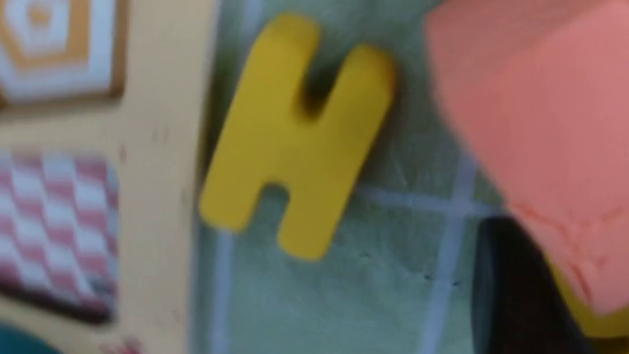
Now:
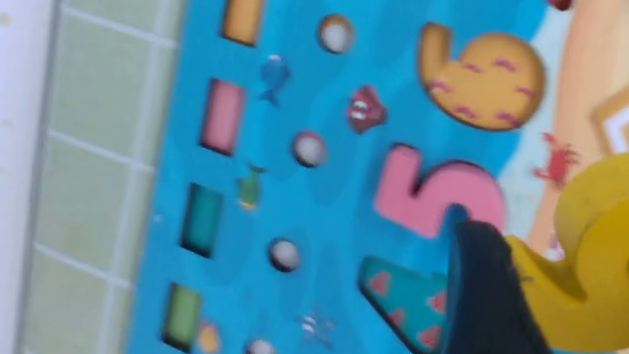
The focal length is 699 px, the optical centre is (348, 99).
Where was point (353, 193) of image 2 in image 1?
out of view
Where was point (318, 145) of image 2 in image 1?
out of view
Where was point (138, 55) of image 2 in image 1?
out of view
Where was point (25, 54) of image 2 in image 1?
out of view
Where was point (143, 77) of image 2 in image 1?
out of view
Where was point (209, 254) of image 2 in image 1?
out of view
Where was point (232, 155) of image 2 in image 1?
out of view
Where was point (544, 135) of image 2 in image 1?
out of view
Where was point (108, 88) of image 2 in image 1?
out of view
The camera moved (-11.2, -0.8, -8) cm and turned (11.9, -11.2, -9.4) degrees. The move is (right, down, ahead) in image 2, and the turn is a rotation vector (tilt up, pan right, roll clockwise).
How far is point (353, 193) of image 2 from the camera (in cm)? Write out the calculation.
In image 1: out of view, so can't triangulate
Depth by eye ≈ 23.8 cm
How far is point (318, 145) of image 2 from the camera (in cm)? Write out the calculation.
In image 1: out of view, so can't triangulate
Depth by eye ≈ 23.9 cm
